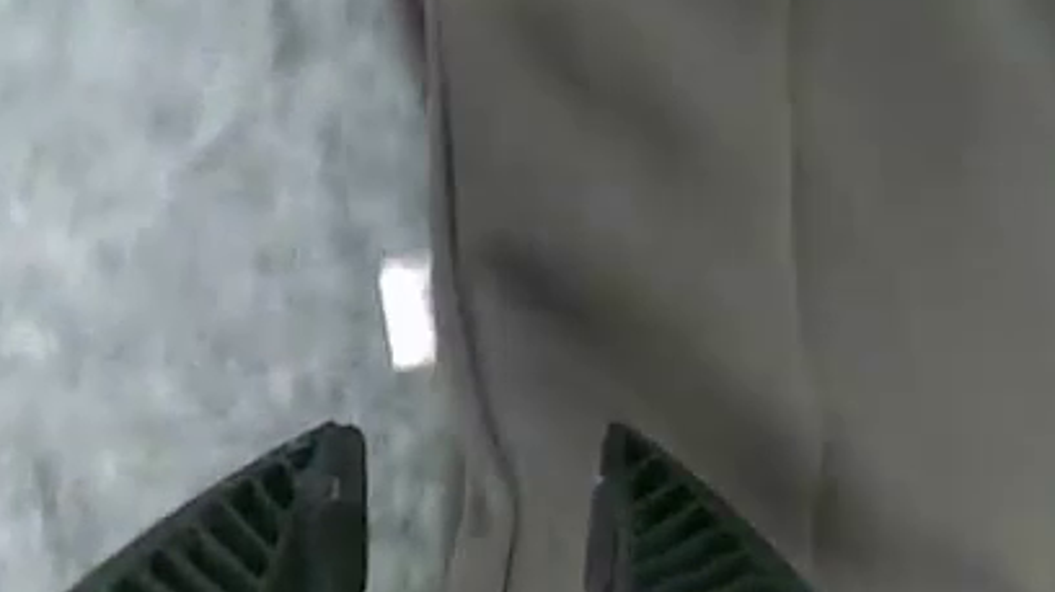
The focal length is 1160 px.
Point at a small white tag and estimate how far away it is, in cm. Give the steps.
Position in the image: (404, 314)
Edge pixels: (403, 256), (411, 369)
Size in the image = √((411 − 403)² + (369 − 256)²) = 113 px
True size ≈ 1.8 cm
Depth = focal length × true size / size in the image = 1160 × 1.8 / 113 = 18.5 cm
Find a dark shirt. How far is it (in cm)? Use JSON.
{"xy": [841, 164], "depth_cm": 16.9}
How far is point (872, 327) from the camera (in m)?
0.173
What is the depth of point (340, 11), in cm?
16.9
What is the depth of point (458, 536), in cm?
18.4
